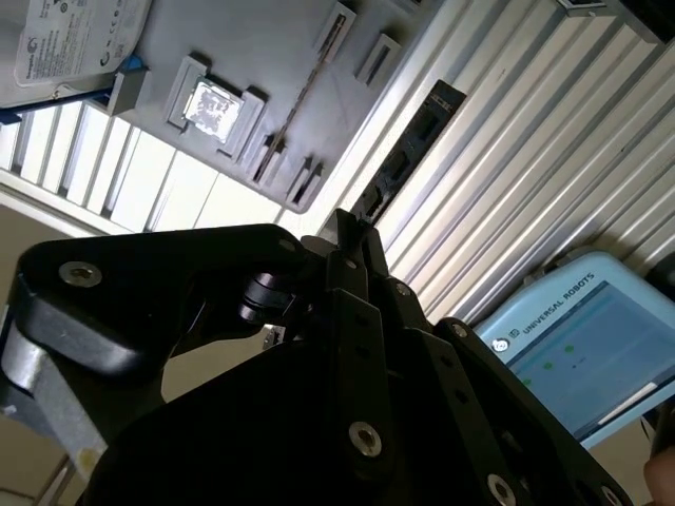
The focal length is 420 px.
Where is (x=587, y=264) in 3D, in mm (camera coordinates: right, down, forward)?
(216, 10, 356)

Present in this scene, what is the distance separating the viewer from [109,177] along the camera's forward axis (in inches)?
14.25

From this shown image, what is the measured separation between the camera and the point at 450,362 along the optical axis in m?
0.090

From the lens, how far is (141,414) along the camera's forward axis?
0.064m

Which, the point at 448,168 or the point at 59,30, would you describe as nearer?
the point at 59,30

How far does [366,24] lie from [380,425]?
298 millimetres

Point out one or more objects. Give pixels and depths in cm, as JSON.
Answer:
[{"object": "ram", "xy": [314, 65], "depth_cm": 30.8}]

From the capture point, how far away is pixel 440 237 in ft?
1.267

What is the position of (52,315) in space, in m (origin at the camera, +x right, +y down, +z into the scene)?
(-0.046, 0.010, 0.066)

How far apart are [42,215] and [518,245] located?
0.439 meters

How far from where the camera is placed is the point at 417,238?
0.387 metres

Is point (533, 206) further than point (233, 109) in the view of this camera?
Yes

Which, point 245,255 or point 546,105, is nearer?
point 245,255

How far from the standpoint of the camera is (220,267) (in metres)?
0.092

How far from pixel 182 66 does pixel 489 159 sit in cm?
25.2

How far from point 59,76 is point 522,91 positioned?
315 millimetres

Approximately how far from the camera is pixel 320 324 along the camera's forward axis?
0.093m

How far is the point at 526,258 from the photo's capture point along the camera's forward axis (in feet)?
1.294
